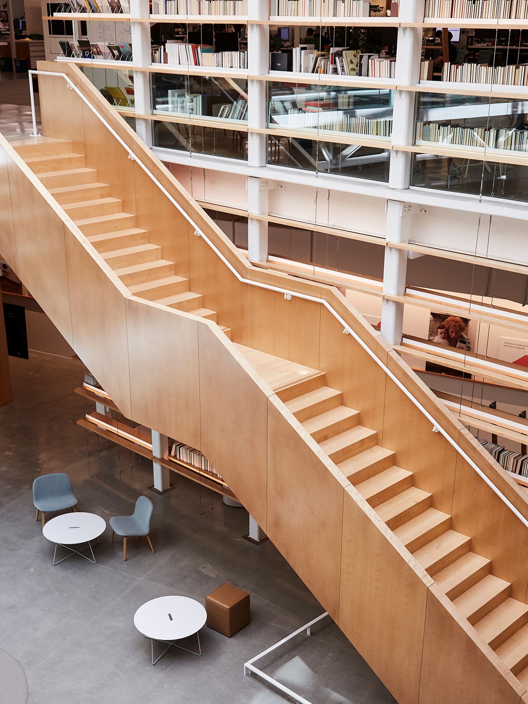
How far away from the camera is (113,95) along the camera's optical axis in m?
10.7

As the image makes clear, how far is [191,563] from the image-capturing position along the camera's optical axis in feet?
31.1

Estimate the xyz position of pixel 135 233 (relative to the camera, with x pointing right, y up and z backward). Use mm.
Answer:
(-1766, 1636, -10383)

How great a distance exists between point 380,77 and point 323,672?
627 centimetres

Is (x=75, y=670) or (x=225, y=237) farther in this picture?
(x=225, y=237)

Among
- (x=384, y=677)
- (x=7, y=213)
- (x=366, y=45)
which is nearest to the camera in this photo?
(x=384, y=677)

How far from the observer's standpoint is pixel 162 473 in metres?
11.1

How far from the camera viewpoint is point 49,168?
1074cm

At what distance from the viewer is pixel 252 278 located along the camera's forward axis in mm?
9430

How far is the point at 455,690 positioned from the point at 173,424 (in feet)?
13.3

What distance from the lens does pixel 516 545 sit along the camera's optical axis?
7.69 metres

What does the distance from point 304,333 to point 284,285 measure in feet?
2.09

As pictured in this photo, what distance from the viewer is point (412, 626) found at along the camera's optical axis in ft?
21.2

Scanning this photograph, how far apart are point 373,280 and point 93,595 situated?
16.3ft

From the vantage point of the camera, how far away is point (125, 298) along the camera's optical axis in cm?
849

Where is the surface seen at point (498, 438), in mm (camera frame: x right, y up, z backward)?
(2625, -970, -8430)

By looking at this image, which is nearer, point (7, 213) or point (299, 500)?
point (299, 500)

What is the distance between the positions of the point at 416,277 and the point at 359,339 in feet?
5.25

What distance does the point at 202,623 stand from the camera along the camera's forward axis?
7965 millimetres

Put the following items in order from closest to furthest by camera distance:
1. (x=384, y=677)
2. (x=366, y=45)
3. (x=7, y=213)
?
(x=384, y=677)
(x=366, y=45)
(x=7, y=213)

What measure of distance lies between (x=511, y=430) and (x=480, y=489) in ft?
2.52

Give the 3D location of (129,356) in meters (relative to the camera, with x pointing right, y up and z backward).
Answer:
(-1.56, -0.05, -8.77)

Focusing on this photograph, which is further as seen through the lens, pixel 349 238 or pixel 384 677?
pixel 349 238
